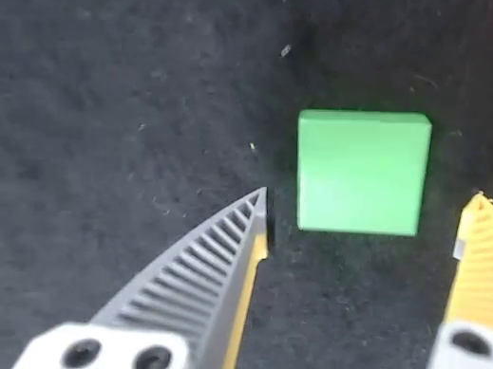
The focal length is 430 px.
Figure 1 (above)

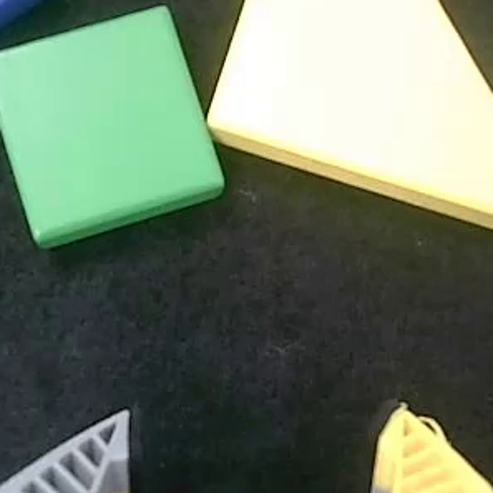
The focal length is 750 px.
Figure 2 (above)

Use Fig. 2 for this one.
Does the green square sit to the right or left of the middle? left
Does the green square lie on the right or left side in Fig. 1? right
